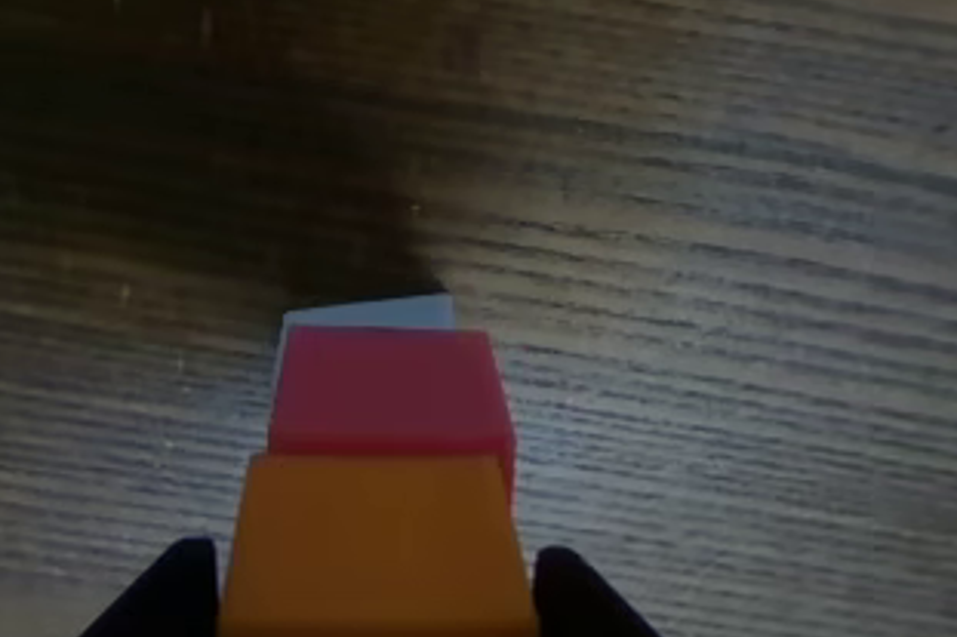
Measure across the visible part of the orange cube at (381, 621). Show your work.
Physical size ≈ 2.5 cm
Edge pixels: (220, 621), (536, 621)
Apparent size = 536 - 220 = 316 px
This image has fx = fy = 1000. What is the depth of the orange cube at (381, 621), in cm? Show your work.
Depth = focal length * physical size / apparent size = 1000 * 2.5 / 316 = 7.9 cm
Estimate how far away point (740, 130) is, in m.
0.146
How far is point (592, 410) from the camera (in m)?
0.159
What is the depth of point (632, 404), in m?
0.159
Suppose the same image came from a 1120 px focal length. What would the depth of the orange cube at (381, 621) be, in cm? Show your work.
Depth = focal length * physical size / apparent size = 1120 * 2.5 / 316 = 8.9 cm
